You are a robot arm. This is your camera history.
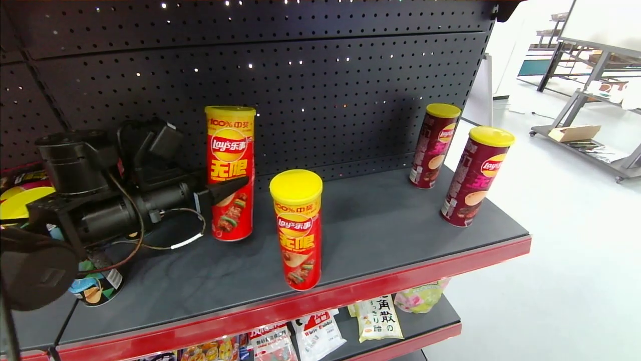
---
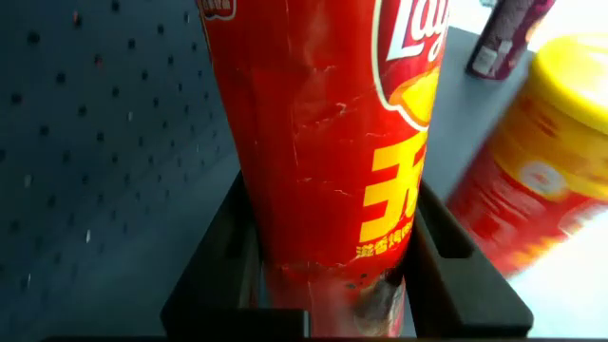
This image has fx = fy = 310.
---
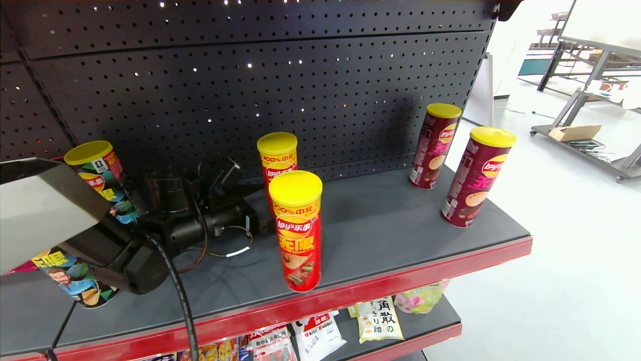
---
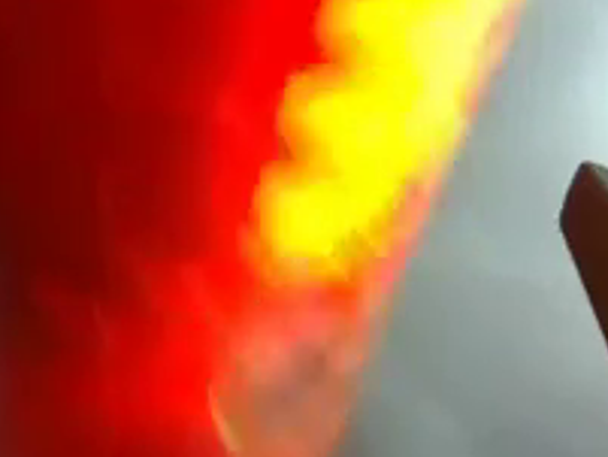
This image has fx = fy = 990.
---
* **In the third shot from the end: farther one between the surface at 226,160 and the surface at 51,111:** The surface at 226,160
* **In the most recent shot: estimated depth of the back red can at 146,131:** 9.2 cm
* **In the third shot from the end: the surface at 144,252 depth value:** 30.7 cm
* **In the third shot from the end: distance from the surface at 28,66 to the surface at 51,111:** 3.4 cm
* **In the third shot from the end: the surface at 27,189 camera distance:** 23.3 cm
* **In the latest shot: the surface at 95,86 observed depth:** 8.9 cm
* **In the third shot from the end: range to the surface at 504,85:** 46.8 cm
